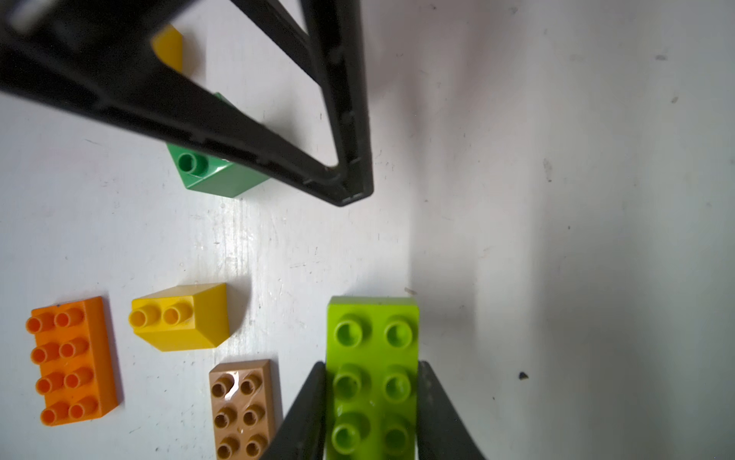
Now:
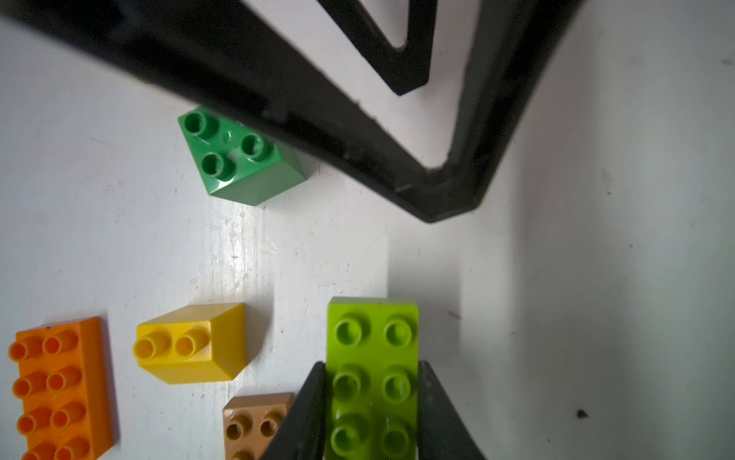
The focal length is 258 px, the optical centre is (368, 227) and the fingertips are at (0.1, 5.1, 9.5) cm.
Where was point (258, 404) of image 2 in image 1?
[240, 368]
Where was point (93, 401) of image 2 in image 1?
[99, 367]
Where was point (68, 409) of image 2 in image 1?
[78, 373]
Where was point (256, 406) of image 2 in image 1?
[238, 370]
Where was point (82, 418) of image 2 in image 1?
[91, 381]
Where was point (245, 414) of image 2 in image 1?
[227, 376]
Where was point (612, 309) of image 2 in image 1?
[552, 285]
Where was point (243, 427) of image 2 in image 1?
[225, 387]
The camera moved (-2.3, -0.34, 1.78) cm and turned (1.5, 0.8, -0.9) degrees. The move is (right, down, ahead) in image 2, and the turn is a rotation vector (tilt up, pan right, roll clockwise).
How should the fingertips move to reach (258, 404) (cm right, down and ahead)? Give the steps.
In image 1: (240, 368)
Lens distortion: small
With the camera's turn undone = (240, 368) rotated by (-1.5, -0.8, 0.9) degrees = (231, 376)
Disparity in y = 376 - 404 = -28 px
Pixels from centre = 376 - 227 = 149 px
Depth = (focal length × move down - pixels from centre × move ahead) / disparity = (258 × (-0.34) - 149 × 1.78) / (-28) = (-87.72 - 265.22) / (-28) = -352.94 / (-28) = 12.6 cm
Right of the camera ≈ -5.4 cm
Down from the camera ≈ 8.1 cm
Offset = (right, down, depth) - fingertips = (-5.4, 8.1, 12.6) - (0.1, 5.1, 9.5) = (-5.5, 3.0, 3.1) cm
Between the fingers? no
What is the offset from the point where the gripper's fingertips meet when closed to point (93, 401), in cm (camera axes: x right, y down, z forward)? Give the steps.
In image 1: (99, 367)
Lens distortion: small
With the camera's turn undone = (99, 367) rotated by (-1.5, -0.8, 0.9) degrees = (85, 374)
Disparity in y = 374 - 401 = -27 px
Pixels from centre = 374 - 227 = 147 px
Depth = (focal length × move down - pixels from centre × move ahead) / disparity = (258 × (-0.34) - 147 × 1.78) / (-27) = (-87.72 - 261.66) / (-27) = -349.38 / (-27) = 12.9 cm
Right of the camera ≈ -13.8 cm
Down from the camera ≈ 8.1 cm
Offset = (right, down, depth) - fingertips = (-13.8, 8.1, 12.9) - (0.1, 5.1, 9.5) = (-13.9, 3.0, 3.4) cm
Between the fingers? no
